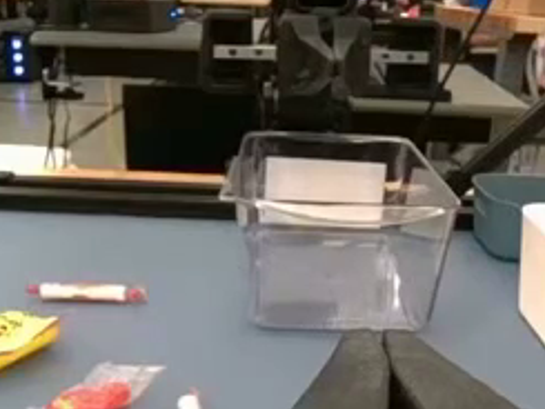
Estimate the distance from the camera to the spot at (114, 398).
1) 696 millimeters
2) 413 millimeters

2)

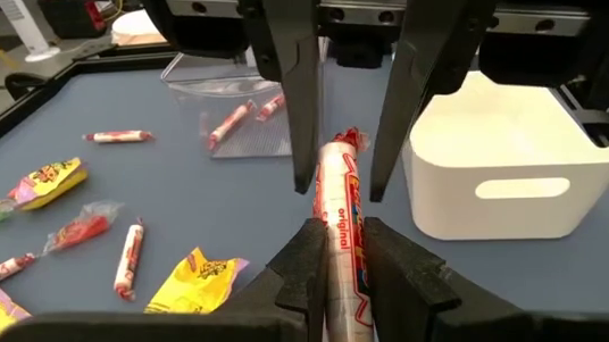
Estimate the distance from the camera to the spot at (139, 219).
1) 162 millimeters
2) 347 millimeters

2)

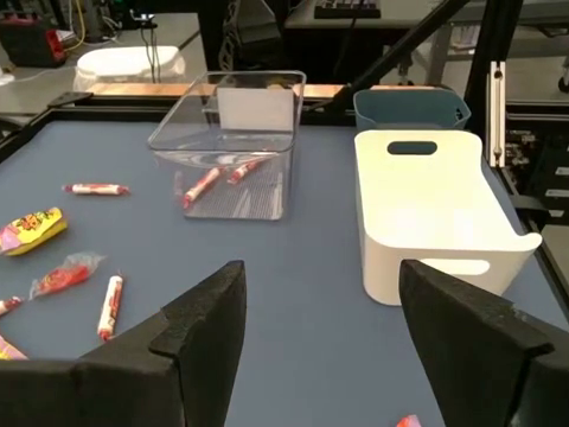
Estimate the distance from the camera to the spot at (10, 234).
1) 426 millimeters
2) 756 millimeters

1)

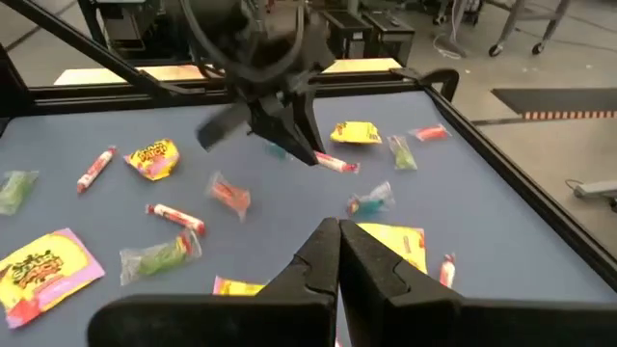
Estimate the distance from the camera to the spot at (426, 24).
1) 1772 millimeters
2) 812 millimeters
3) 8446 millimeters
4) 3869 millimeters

4)

